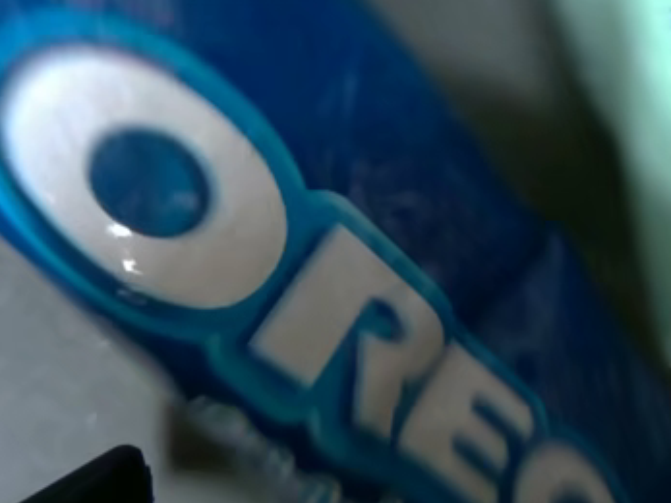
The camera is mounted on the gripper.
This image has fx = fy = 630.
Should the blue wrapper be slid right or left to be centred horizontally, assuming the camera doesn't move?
right
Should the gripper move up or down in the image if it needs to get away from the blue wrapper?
down
